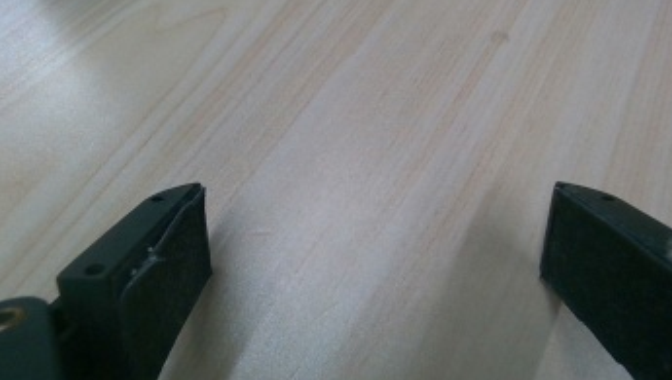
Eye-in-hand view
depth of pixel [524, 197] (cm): 11.4
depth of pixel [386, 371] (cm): 9.5
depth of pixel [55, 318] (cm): 6.1
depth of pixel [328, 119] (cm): 12.6
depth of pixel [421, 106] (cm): 12.8
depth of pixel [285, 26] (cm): 14.3
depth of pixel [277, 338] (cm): 9.8
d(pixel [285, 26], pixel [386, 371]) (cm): 11.1
